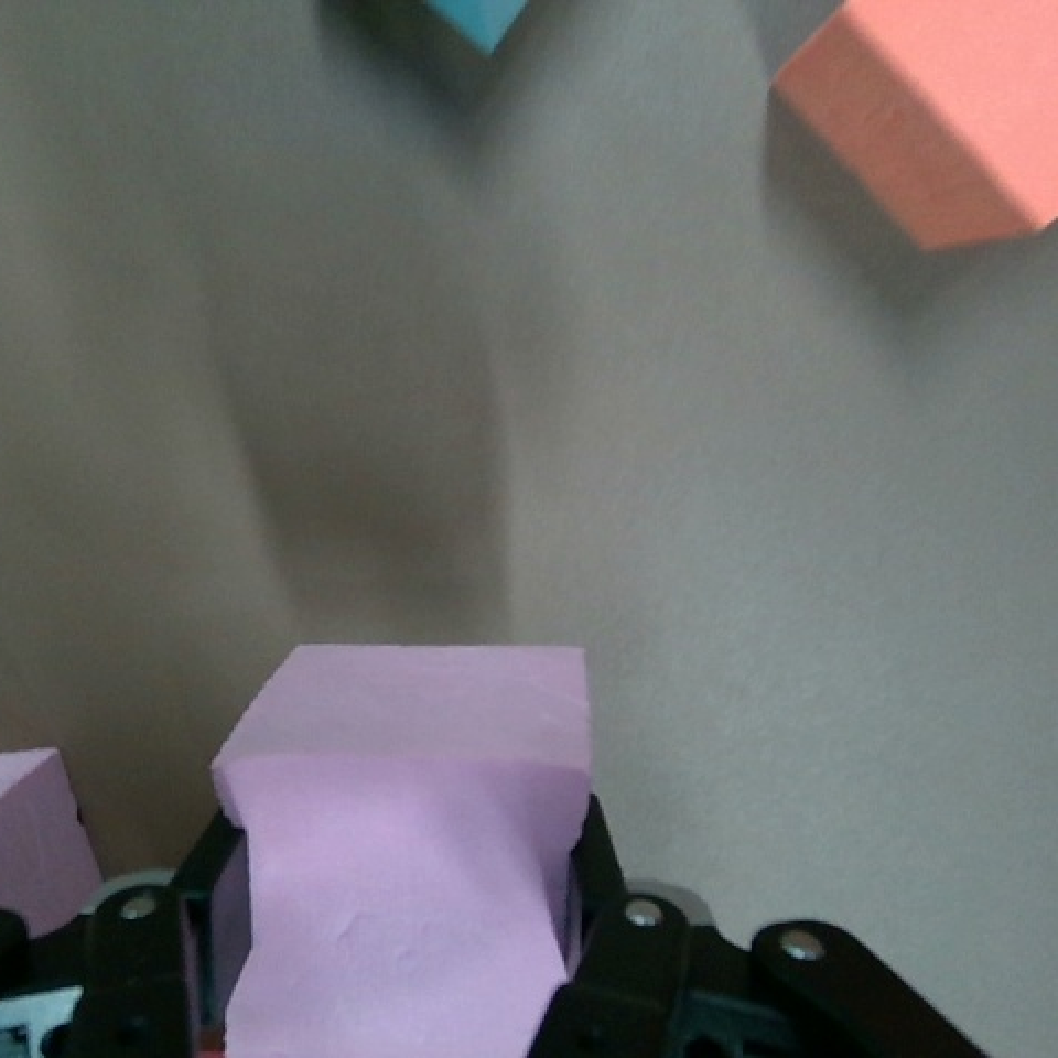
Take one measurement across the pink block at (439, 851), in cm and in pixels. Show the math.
True size ≈ 5.2 cm
Edge pixels: (250, 851), (569, 851)
Apparent size = 569 − 250 = 319 px
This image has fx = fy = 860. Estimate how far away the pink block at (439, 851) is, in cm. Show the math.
Depth = focal length × true size ÷ apparent size = 860 × 5.2 ÷ 319 = 14.0 cm
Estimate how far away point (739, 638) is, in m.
0.26
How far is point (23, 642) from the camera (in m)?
0.29
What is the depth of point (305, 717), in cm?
15.2
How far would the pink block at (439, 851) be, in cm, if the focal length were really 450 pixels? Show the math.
Depth = focal length × true size ÷ apparent size = 450 × 5.2 ÷ 319 = 7.3 cm
